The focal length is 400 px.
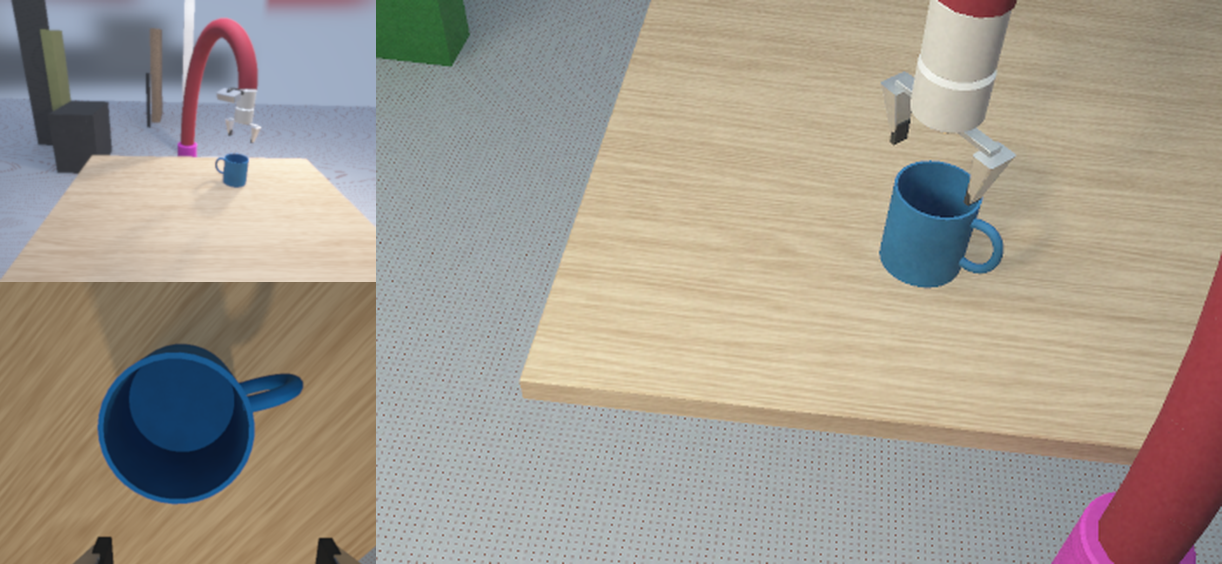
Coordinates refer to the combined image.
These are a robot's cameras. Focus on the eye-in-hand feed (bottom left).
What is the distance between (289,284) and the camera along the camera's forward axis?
11.17 inches

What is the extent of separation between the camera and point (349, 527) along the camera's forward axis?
12.88 inches

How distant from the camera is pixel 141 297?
28.8 cm

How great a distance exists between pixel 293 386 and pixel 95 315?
15.1 centimetres

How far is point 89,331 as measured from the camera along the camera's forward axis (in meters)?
0.29

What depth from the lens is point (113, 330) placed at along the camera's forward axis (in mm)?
293

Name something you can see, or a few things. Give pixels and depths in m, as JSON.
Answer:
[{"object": "mug", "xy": [183, 423], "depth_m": 0.304}]

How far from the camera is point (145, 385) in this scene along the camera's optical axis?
11.74 inches

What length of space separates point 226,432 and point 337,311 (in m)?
0.12

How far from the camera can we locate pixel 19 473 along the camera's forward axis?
0.32 m

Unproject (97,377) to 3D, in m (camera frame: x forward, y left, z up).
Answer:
(0.302, 0.067, 0.034)

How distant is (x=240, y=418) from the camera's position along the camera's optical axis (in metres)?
0.26

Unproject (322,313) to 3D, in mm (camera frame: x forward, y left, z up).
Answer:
(288, -95, 78)
